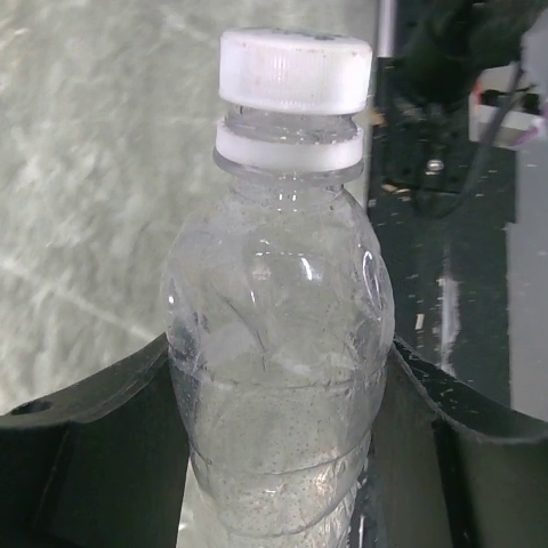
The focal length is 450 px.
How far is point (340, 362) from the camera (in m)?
0.094
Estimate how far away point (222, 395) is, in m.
0.096
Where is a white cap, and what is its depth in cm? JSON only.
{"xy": [279, 71], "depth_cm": 7.6}
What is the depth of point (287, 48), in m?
0.074
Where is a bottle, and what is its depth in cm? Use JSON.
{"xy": [279, 291], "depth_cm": 9.0}
